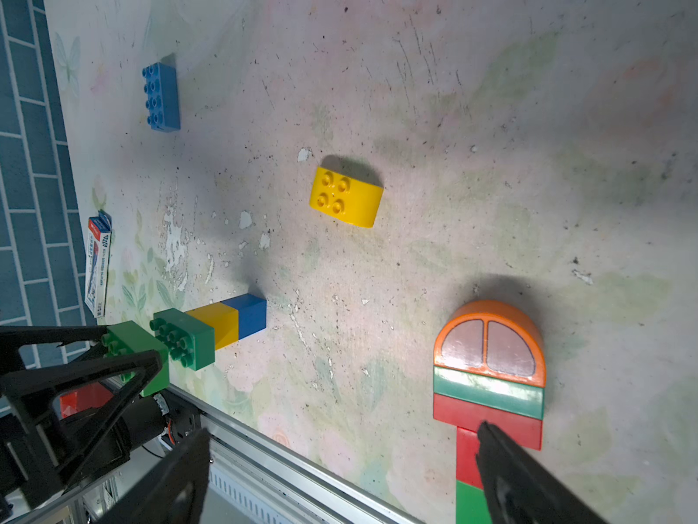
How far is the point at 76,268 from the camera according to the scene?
603mm

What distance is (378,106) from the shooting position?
23.1 centimetres

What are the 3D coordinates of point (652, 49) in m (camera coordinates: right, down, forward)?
(0.151, -0.099, 0.157)

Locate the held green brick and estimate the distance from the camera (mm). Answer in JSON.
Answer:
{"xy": [135, 337], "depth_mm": 218}

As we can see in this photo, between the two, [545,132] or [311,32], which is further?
[311,32]

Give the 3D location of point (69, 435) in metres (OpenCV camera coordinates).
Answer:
(-0.162, 0.094, 0.161)

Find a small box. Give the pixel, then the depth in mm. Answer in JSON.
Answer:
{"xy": [98, 267], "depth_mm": 544}

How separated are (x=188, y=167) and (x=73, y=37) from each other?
0.378m

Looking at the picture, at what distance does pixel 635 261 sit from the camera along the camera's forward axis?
168 mm

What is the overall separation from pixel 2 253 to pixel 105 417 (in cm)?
59.9

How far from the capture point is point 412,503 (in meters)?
0.259

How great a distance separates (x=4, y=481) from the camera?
137mm

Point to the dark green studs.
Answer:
(173, 340)

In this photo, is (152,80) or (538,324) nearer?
(538,324)

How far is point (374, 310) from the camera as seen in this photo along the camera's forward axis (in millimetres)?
255

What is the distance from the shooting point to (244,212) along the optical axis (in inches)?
12.71

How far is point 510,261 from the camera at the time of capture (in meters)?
0.199

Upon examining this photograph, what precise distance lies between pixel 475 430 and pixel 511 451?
0.421 ft

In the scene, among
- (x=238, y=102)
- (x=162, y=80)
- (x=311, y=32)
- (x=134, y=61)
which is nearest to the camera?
(x=311, y=32)

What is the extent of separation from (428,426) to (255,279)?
0.218 meters
